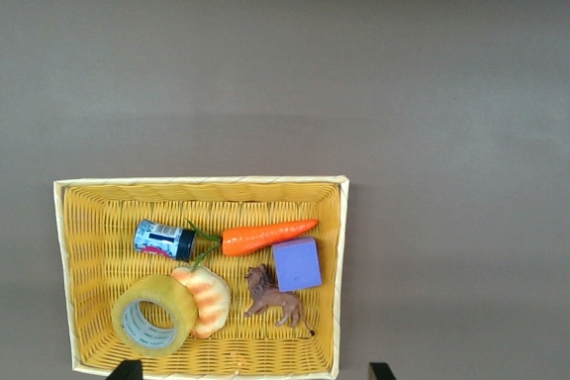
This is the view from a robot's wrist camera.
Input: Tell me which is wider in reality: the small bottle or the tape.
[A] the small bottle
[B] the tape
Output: [B]
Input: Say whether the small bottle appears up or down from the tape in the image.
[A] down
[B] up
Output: [B]
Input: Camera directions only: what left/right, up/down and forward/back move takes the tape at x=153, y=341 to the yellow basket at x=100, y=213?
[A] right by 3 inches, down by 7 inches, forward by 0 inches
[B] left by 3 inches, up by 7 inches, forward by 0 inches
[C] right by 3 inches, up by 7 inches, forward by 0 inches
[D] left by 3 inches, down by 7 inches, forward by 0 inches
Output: [B]
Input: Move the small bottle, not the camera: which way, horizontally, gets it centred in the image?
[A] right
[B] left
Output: [A]
